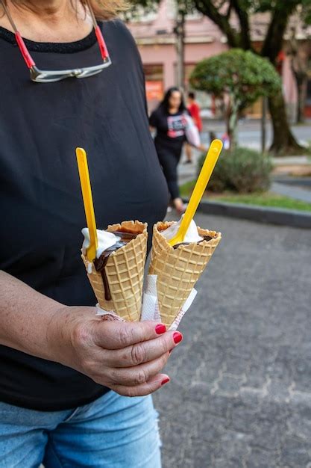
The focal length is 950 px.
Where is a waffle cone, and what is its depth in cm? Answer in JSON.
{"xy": [178, 269], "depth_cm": 85.0}
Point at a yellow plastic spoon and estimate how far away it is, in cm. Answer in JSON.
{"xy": [87, 202], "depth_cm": 82.9}
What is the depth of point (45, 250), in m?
0.888
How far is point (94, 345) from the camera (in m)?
0.833
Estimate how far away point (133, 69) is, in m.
0.960
